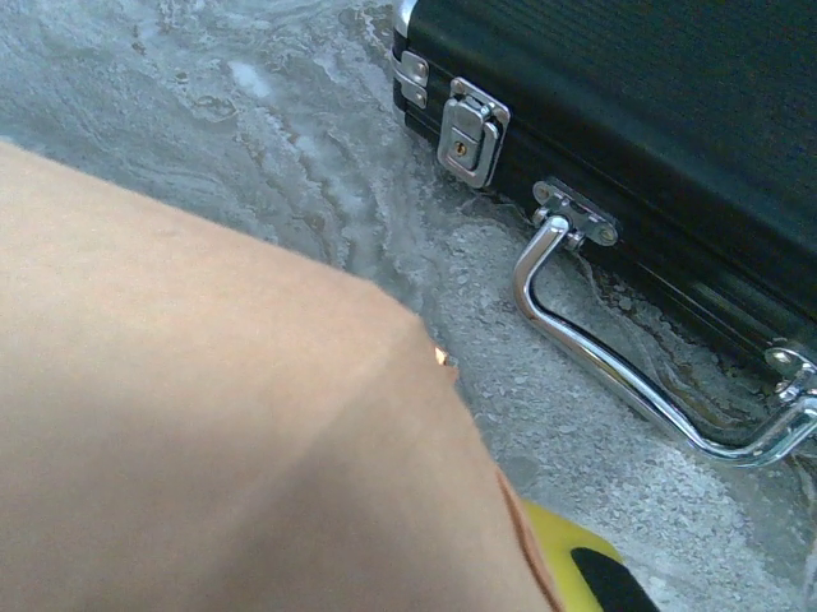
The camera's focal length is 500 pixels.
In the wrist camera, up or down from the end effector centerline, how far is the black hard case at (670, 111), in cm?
Up by 6.1cm.
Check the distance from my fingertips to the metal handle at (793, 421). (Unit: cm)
Approximately 12.9cm.
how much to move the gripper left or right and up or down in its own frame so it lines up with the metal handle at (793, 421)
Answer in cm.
Right by 11.6cm and down by 2.4cm.
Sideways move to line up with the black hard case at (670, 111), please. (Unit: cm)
Right by 8.1cm.
